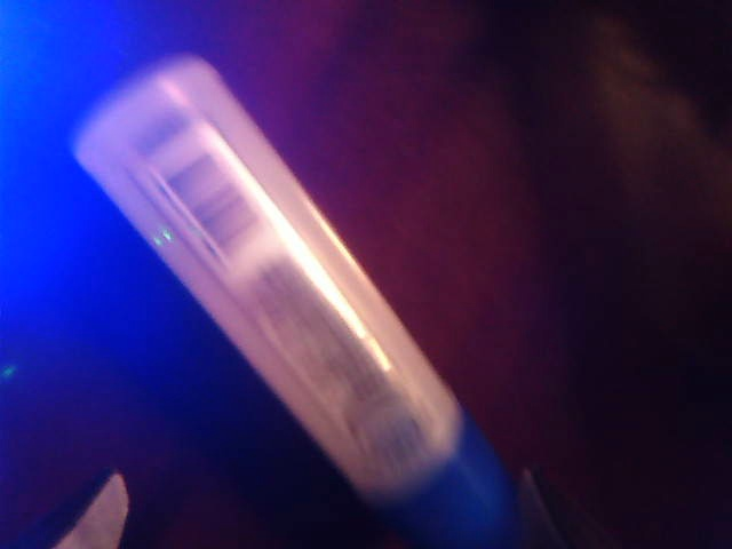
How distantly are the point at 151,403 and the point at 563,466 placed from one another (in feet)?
0.473

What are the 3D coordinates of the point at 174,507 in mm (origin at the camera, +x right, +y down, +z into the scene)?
(-64, 76, 168)

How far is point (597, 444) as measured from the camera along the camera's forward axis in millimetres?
192

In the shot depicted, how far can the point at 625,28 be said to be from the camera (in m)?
0.165

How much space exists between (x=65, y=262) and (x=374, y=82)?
0.103 meters

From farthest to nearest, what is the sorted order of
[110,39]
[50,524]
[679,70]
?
[679,70] > [110,39] > [50,524]

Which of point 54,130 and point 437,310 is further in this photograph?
point 437,310

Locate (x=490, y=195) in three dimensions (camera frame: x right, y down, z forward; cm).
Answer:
(3.8, -2.5, 16.8)

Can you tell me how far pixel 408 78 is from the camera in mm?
157

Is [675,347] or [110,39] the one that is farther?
[675,347]

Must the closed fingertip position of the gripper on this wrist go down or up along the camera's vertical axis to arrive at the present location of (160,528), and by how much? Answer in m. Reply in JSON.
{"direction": "down", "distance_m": 0.045}

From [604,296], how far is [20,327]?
0.184m

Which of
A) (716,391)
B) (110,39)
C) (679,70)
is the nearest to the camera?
(110,39)

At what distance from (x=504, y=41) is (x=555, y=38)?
0.054ft

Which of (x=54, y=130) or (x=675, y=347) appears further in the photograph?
(x=675, y=347)

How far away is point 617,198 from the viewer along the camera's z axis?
0.574 feet

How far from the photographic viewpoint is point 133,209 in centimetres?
11.7

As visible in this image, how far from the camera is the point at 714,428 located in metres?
0.198

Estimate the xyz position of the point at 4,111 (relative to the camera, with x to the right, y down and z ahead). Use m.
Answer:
(-0.098, -0.043, 0.138)

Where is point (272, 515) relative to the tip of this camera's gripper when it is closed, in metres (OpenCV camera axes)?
(-0.024, 0.044, 0.079)

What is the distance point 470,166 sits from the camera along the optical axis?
0.165 metres

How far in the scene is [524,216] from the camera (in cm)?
17.1

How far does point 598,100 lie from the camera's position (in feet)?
0.550

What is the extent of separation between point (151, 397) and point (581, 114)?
6.35 inches

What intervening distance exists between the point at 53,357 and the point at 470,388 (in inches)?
5.14

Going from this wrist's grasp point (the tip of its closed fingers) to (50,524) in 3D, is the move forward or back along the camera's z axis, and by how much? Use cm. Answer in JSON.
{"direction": "back", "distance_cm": 2.0}

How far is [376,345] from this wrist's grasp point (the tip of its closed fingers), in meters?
0.040
